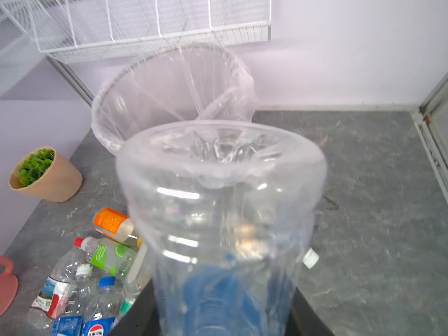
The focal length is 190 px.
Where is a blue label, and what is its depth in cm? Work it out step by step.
Pixel: (68, 326)
Edges: (52, 326), (81, 326)
Size in pixels = 81 − 52 = 29 px
True size ≈ 5.5 cm
Depth = focal length × true size ÷ size in pixels = 190 × 5.5 ÷ 29 = 36.0 cm
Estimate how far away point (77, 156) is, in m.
0.712
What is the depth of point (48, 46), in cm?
53.2
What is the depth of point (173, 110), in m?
0.496
